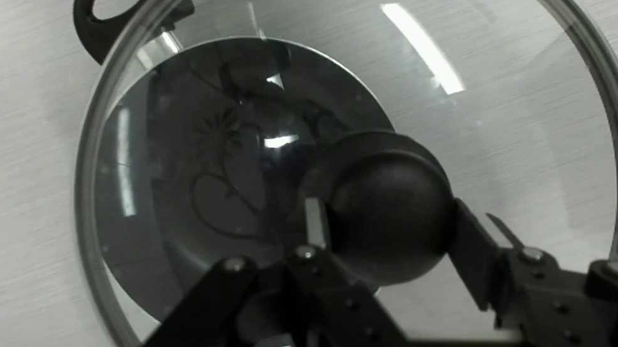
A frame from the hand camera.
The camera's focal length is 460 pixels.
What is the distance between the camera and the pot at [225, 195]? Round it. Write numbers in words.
twenty-one centimetres
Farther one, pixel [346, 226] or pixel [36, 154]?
pixel [36, 154]
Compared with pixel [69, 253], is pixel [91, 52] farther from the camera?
no
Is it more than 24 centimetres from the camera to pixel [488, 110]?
yes
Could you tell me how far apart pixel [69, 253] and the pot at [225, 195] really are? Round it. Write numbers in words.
thirty-four centimetres
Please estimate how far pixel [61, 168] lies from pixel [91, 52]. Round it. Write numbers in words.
sixteen centimetres
